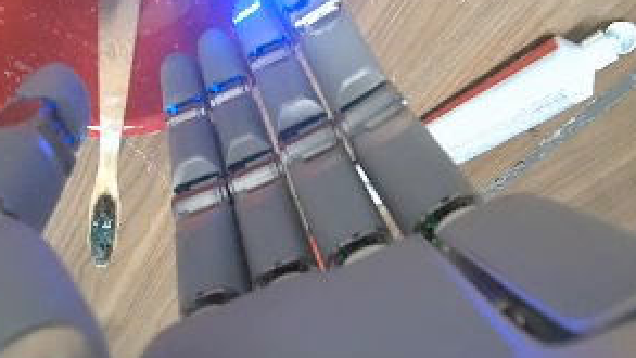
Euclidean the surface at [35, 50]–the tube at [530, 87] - 0.252 m
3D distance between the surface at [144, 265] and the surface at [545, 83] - 0.320 m
